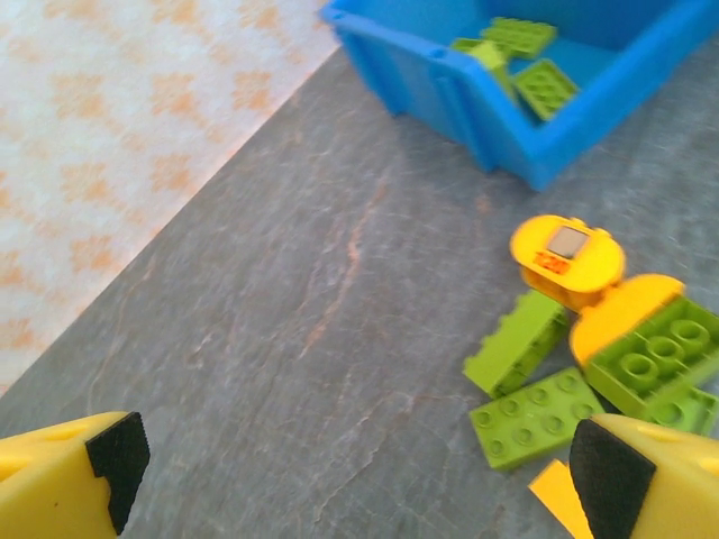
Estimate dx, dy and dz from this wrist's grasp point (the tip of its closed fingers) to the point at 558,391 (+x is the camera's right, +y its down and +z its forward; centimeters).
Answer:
(10.7, 2.9, 13.8)

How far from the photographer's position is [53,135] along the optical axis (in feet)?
1.535

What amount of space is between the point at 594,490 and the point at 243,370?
1.070ft

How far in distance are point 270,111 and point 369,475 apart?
46.4cm

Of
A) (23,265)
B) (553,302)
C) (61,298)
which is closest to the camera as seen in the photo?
(553,302)

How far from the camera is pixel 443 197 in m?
0.361

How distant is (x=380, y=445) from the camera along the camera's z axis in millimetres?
285

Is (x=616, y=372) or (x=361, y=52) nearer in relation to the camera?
(x=616, y=372)

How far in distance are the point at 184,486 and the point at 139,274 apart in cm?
28.4

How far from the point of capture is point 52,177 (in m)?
0.486

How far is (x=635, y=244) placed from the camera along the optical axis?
0.268 m

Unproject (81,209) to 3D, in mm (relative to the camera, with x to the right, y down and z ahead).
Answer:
(-322, -72, 517)

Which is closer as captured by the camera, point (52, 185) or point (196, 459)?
point (196, 459)

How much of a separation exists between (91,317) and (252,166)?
276mm

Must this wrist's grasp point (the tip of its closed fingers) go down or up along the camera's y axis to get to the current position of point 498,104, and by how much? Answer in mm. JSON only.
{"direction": "up", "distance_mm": 132}

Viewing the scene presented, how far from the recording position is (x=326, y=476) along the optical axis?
0.960ft

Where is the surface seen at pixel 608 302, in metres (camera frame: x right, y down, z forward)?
(0.133, 0.017, 0.229)

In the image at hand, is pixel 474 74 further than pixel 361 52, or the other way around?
pixel 361 52

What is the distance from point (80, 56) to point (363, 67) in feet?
0.962

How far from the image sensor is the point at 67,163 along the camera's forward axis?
487 millimetres

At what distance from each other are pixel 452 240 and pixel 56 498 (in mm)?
300

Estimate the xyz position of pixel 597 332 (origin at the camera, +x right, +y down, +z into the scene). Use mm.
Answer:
(124, 32, 224)

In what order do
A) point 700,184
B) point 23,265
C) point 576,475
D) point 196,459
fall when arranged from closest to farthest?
point 576,475 → point 700,184 → point 196,459 → point 23,265

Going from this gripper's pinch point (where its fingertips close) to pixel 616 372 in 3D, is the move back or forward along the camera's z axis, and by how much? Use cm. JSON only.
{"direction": "forward", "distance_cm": 11.7}

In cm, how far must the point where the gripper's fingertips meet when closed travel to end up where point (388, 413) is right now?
20.9

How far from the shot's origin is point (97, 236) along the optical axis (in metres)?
0.541

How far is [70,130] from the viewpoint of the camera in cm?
47.3
